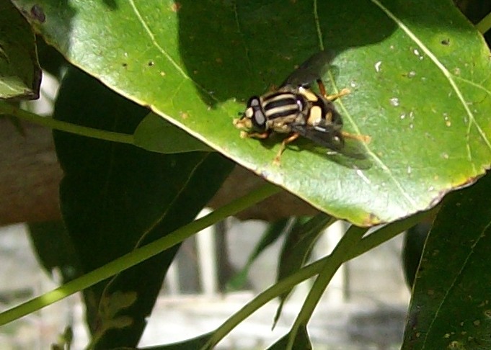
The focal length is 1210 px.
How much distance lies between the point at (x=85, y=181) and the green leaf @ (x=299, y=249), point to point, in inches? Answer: 1.6 in
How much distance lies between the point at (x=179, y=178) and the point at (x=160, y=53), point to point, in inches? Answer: 1.9 in
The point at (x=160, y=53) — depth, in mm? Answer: 113 mm
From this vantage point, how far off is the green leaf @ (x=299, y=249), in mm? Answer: 182 mm
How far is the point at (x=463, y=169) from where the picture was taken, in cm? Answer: 11.1 cm
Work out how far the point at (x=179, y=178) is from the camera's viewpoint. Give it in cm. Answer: 16.1 cm
